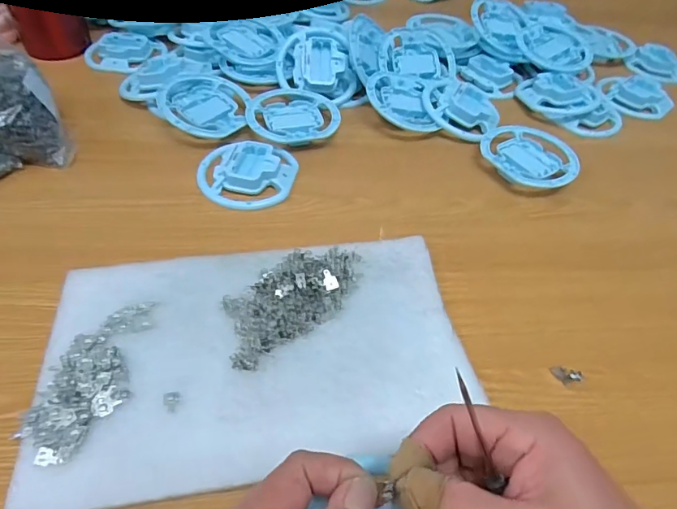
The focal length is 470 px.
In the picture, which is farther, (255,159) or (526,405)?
(255,159)

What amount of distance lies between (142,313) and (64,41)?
1.609ft

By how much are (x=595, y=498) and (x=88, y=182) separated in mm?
502

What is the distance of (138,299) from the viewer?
375 millimetres

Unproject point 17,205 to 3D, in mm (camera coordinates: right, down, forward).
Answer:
(-313, -48, 457)

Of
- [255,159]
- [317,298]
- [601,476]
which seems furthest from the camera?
[255,159]

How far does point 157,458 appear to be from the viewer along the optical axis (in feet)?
0.978

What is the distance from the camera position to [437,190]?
50.4cm

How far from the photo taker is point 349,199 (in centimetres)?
48.5

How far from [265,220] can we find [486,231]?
217 mm

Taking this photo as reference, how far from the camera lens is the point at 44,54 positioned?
25.31 inches

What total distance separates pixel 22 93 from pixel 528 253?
0.526 m

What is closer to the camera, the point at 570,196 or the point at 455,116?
the point at 570,196

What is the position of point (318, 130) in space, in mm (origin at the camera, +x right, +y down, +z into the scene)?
(-23, -142, 537)

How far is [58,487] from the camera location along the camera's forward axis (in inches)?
11.08

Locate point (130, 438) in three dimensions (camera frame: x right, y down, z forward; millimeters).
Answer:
(-135, 119, 304)

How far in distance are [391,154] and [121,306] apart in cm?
33.2

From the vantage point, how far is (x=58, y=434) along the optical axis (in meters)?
0.300

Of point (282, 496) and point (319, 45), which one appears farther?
point (319, 45)

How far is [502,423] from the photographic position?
0.709 feet

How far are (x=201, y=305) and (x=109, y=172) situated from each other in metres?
0.225

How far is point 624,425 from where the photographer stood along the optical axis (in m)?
0.344

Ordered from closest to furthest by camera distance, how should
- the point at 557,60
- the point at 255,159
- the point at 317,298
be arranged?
the point at 317,298 < the point at 255,159 < the point at 557,60
